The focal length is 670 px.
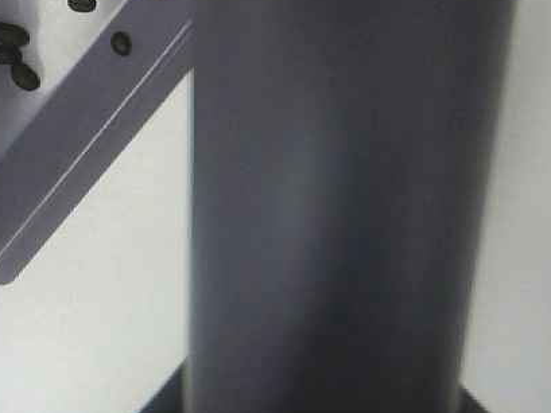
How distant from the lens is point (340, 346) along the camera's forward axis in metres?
0.074

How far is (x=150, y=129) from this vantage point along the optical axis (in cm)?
26.1

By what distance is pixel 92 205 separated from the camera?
0.878 ft

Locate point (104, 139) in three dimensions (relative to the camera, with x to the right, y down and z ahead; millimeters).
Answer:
(-65, -26, 262)

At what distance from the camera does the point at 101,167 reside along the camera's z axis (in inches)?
10.41

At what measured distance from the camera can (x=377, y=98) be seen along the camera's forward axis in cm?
6.9

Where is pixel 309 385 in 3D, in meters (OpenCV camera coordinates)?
(0.004, 0.020, 0.075)

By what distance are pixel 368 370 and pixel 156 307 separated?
0.686 feet

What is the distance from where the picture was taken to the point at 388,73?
0.226 feet

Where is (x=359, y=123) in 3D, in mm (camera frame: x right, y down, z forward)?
(9, -9, 69)

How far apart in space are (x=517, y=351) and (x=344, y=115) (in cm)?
24.1

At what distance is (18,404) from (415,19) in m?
0.267

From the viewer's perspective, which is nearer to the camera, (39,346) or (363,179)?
(363,179)

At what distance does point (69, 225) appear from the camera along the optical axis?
269 millimetres

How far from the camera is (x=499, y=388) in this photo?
0.925 feet

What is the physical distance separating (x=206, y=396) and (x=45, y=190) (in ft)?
0.665

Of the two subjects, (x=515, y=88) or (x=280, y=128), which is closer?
(x=280, y=128)

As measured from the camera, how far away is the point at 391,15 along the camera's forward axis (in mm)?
67

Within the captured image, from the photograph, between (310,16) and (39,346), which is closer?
(310,16)
